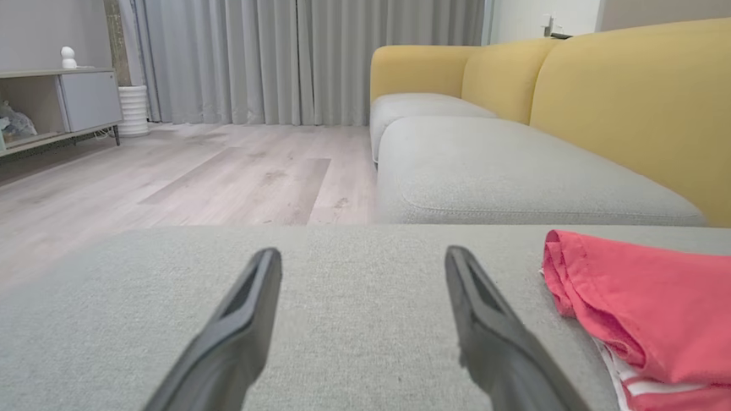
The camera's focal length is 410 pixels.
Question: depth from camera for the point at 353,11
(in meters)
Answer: 3.517 meters

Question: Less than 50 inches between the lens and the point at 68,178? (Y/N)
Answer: N

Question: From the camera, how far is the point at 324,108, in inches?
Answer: 147.8 inches

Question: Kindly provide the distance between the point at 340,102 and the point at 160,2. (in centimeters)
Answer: 171.4 centimeters

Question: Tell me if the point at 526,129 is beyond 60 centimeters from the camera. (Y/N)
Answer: Y

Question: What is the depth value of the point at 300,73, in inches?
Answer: 144.4 inches

